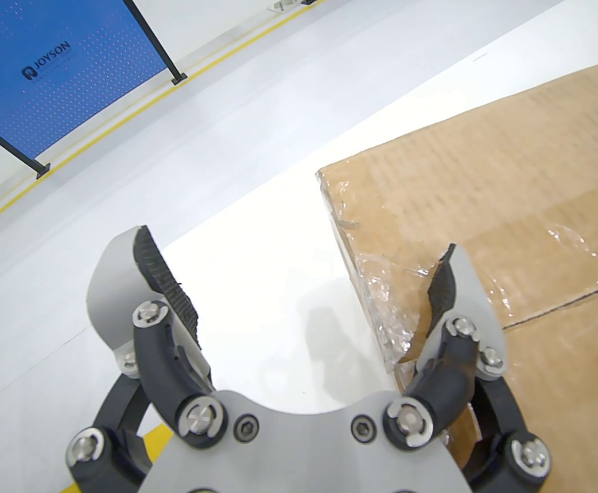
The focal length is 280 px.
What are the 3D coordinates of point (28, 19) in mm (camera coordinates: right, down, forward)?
(-1812, -1508, 1605)

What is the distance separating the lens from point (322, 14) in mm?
2183

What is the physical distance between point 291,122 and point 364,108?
0.418 meters

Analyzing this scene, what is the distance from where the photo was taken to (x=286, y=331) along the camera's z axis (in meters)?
0.291

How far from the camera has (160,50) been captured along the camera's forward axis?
2105 millimetres

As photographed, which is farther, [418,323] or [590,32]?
[590,32]

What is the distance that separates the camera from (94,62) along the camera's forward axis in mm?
1951

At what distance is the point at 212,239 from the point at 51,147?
9.017ft

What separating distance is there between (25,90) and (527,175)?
9.660ft

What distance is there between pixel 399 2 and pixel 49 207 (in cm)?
301.7

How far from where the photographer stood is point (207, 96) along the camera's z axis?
1.999 m

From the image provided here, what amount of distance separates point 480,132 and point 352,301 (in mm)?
197

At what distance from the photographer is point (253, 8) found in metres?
2.230

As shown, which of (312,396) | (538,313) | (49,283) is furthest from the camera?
(49,283)

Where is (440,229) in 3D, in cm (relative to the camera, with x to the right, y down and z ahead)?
(5.7, -0.7, 10.8)

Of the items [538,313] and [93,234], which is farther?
[93,234]

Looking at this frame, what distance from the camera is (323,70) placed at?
68.79 inches

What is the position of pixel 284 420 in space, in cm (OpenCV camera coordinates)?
(-0.4, 4.3, 6.9)

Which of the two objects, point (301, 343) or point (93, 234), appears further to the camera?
point (93, 234)

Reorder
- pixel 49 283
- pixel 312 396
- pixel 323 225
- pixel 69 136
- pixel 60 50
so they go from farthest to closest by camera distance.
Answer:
pixel 69 136, pixel 60 50, pixel 49 283, pixel 323 225, pixel 312 396

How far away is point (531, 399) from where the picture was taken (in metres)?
0.076

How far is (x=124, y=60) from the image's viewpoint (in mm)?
2035

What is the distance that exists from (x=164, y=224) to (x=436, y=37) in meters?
1.994
